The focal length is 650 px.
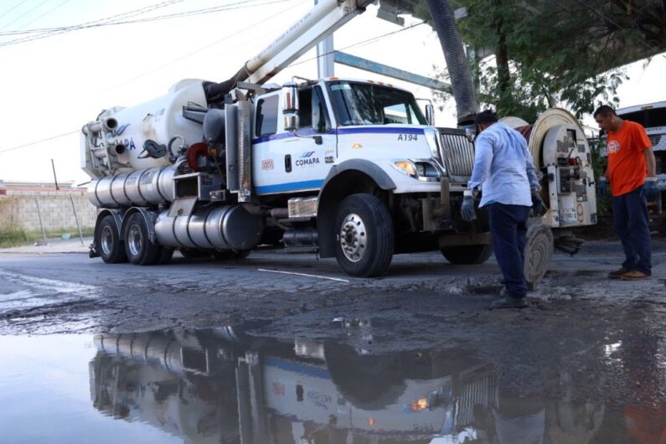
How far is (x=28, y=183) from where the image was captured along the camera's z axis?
192 feet

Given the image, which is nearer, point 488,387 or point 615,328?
point 488,387

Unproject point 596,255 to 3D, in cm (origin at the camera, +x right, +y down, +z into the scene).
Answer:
(414, 52, 1016)

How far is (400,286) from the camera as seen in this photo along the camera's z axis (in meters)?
7.05

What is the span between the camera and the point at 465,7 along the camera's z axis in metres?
12.1

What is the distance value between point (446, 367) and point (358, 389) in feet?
1.89

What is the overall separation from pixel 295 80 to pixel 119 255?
21.4 feet

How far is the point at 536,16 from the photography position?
11.0 m

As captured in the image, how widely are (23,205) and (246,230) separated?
875 inches

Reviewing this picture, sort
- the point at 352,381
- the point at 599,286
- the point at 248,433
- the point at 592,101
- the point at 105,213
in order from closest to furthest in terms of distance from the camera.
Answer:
the point at 248,433, the point at 352,381, the point at 599,286, the point at 592,101, the point at 105,213

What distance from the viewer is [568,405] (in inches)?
117

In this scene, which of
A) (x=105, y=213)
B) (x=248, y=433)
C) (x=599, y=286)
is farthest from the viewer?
(x=105, y=213)

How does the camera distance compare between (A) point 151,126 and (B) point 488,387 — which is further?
(A) point 151,126

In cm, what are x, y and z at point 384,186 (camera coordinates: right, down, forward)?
(60, -41, 751)

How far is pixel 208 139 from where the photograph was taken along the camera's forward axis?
1075 cm

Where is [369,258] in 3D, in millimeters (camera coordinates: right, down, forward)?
(425, 427, 7701)

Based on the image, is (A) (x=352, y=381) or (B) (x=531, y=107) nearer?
(A) (x=352, y=381)

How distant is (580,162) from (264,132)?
4.62 metres

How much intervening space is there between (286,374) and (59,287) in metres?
5.71

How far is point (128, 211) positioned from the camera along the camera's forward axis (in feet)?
42.8

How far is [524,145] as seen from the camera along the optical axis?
5490 mm

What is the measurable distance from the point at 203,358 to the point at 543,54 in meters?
9.26

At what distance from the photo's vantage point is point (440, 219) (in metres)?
7.50
